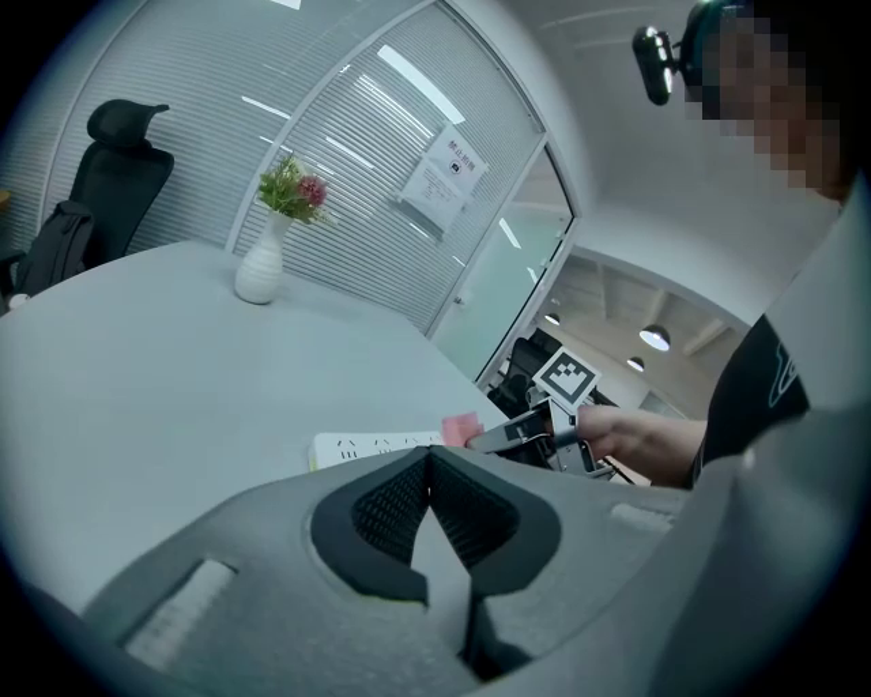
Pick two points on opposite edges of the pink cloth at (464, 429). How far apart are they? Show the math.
Physical size: about 5.7 cm
Edges: (443, 433), (482, 426)
Size in pixels = sqrt((482 - 443)^2 + (433 - 426)^2) = 40 px
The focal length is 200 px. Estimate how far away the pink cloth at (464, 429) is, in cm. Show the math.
Distance from the camera = focal length * physical size / size in pixels = 200 * 5.7 / 40 = 28.5 cm
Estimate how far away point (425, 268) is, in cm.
111.0
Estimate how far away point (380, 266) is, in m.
0.961
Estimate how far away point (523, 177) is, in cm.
110.7
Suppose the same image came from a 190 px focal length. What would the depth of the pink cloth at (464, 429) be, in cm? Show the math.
Distance from the camera = focal length * physical size / size in pixels = 190 * 5.7 / 40 = 27.1 cm
